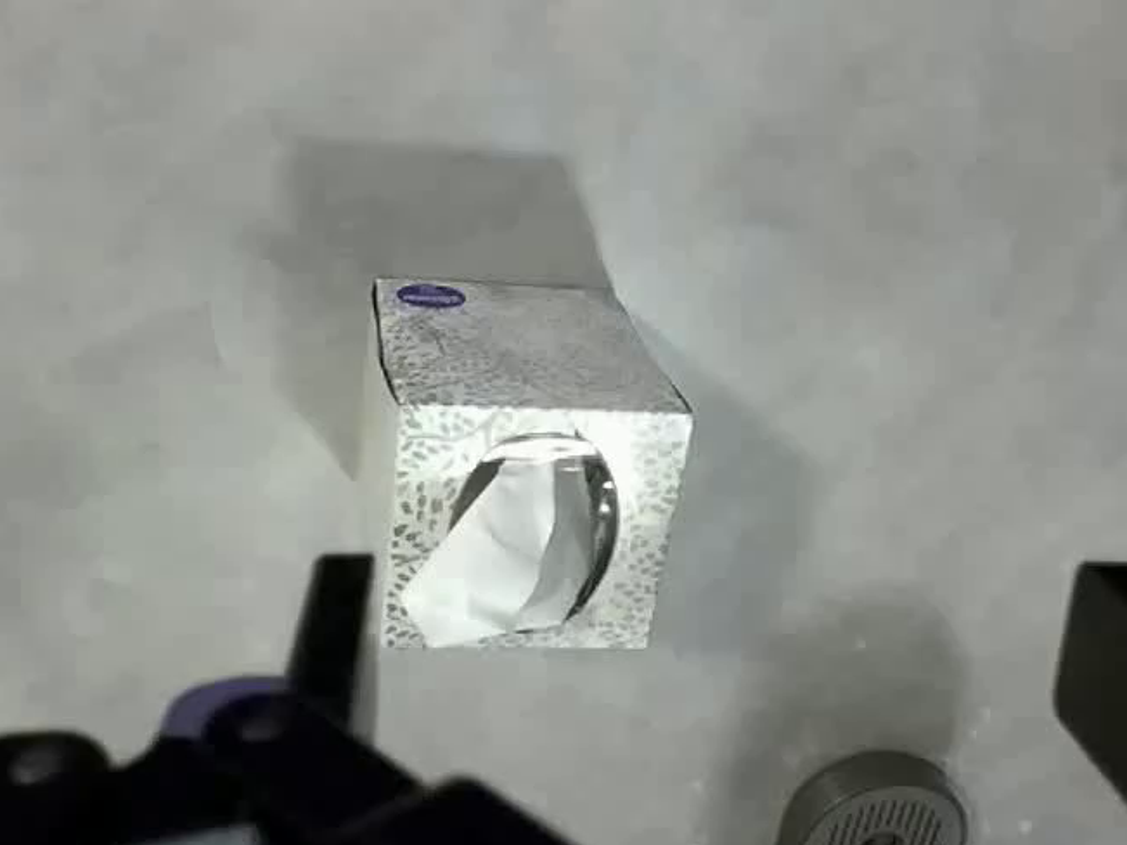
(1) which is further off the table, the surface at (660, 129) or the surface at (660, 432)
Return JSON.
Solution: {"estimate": "surface at (660, 432)"}
